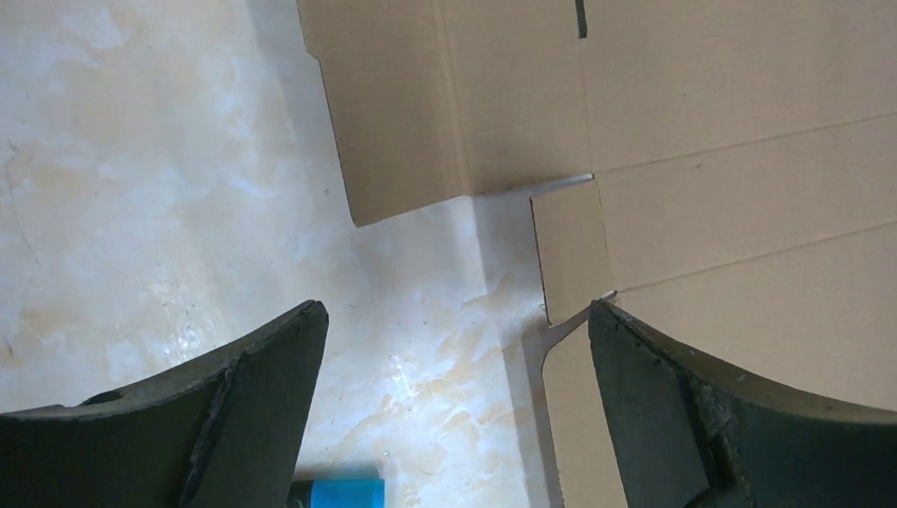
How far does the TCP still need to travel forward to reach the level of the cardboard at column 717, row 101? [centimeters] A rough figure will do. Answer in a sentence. The remaining forward travel before the fingers are even with the cardboard at column 717, row 101 is 12 cm.
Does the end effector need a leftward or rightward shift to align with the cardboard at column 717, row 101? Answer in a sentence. For alignment with the cardboard at column 717, row 101, the direction of travel is right.
